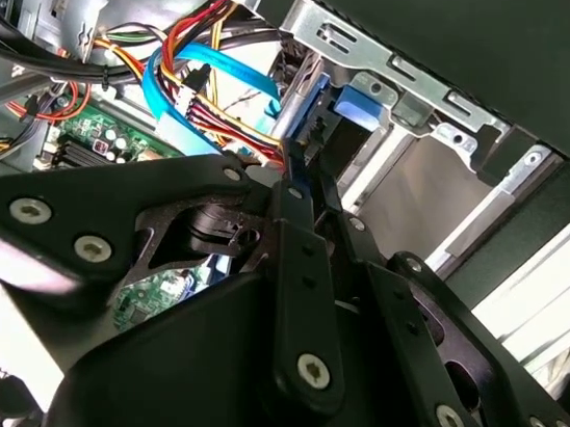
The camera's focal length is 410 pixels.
(1) the spot at 492,396 vs the spot at 102,118, which is further away
Solution: spot at 102,118
(2) How far away does the spot at 532,70 sit from the point where this was shot in centimetres? Leave out the unit.
Solution: 12.1
(3) Kindly provide the distance between the spot at 27,147 and the spot at 317,21. In centimetres, please. Leave out the unit.
Solution: 30.7
(4) Is the spot at 317,21 further back in the scene than the spot at 27,147? Yes or no?
Solution: No
(5) the depth at the spot at 342,254 in centimetres? Leave out the unit.
Solution: 11.6
(6) What distance separates the spot at 214,243 from the camera in centimetres? Leave out the unit.
Solution: 11.3
(7) Checking: how far is the spot at 342,254 from the spot at 492,396 in centimetres? Leave out the unit.
Solution: 4.8
(8) Say how far the spot at 214,243 is from the spot at 102,118. In centimetres, please. Leave out the unit.
Solution: 24.1
